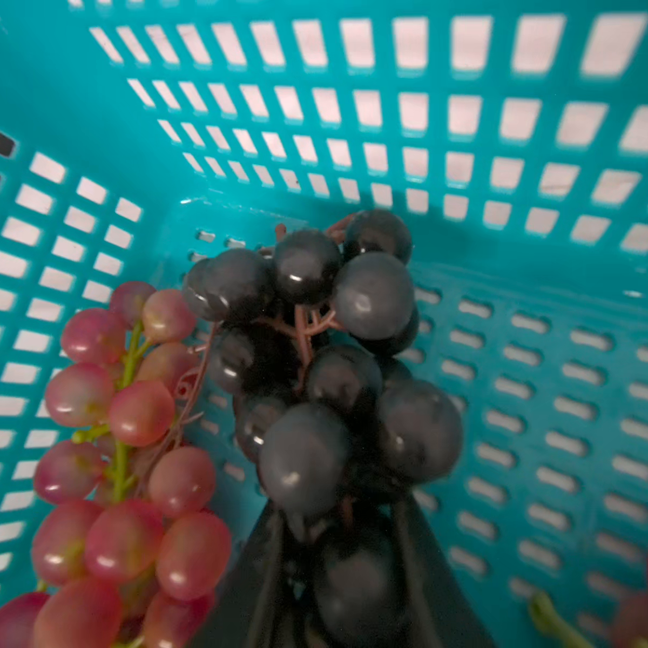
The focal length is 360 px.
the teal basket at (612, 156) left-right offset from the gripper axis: 5.4 cm to the right
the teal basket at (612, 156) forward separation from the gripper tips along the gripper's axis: 1.4 cm
